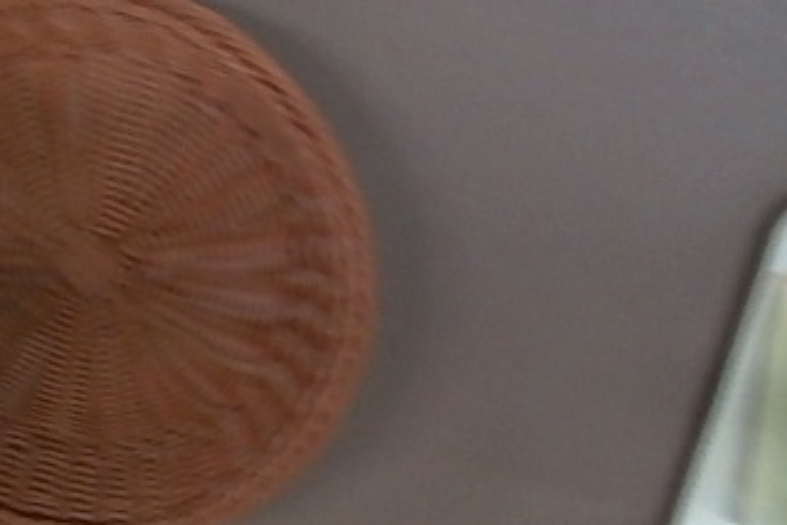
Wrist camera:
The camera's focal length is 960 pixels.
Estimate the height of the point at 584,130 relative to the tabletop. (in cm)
About 0.0 cm
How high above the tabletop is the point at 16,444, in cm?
About 2.5 cm
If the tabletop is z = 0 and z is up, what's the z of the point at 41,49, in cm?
About 1.5 cm
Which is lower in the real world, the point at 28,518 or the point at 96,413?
The point at 96,413
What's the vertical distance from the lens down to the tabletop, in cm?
About 48.5 cm
